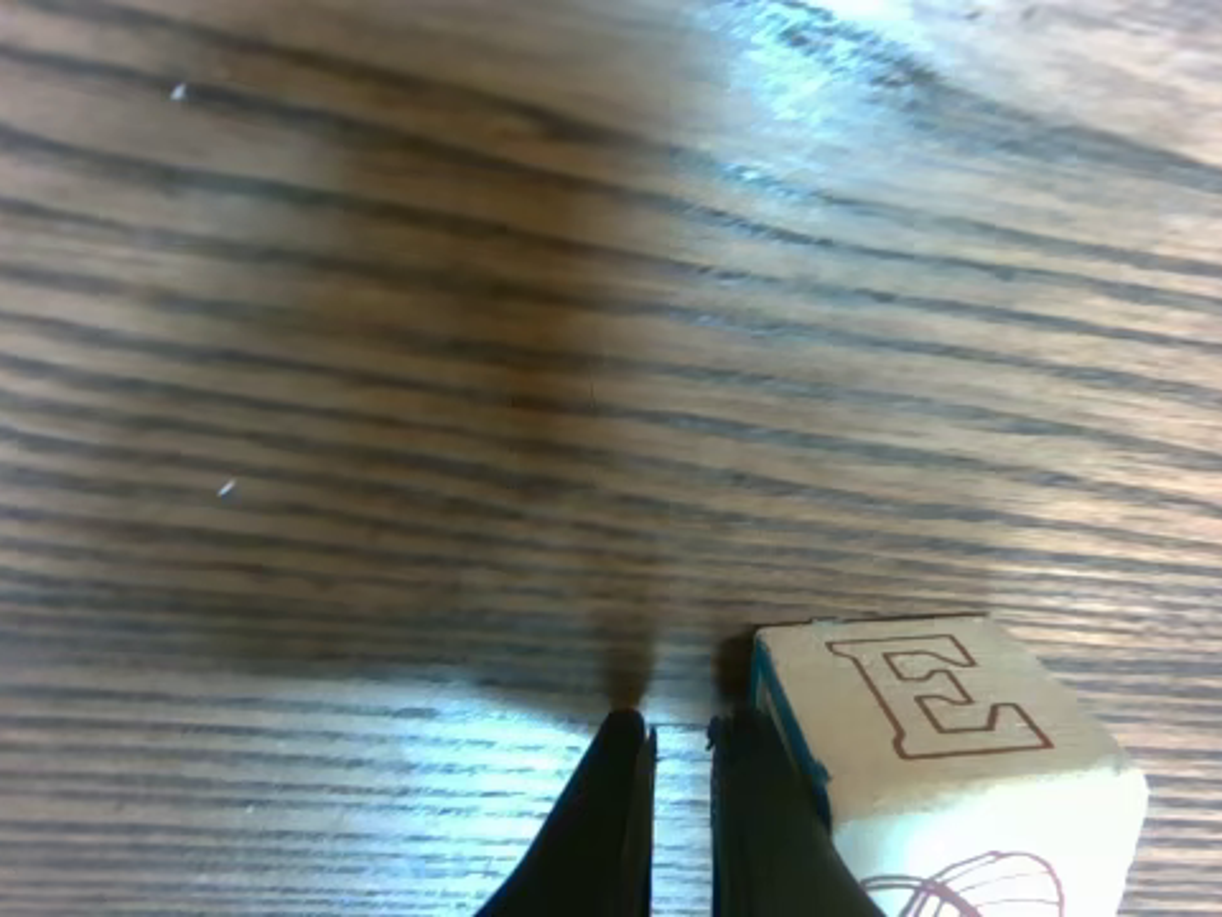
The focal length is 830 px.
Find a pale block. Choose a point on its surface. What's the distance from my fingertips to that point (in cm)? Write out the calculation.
Where the fingertips would meet: pixel (663, 753), depth ≈ 9.5 cm
Pale block: pixel (978, 785), depth ≈ 7.3 cm
Forward = object depth - fingertip depth = 7.3 - 9.5 = -2.2 cm
Right of the fingertips ≈ 2.8 cm
Down from the fingertips ≈ -0.5 cm
Total distance = √(forward² + right² + down²) = √((-2.2)² + 2.8² + (-0.5)²) = 3.6 cm
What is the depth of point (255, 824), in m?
0.10
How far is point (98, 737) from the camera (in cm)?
9.2
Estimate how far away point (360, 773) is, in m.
0.10
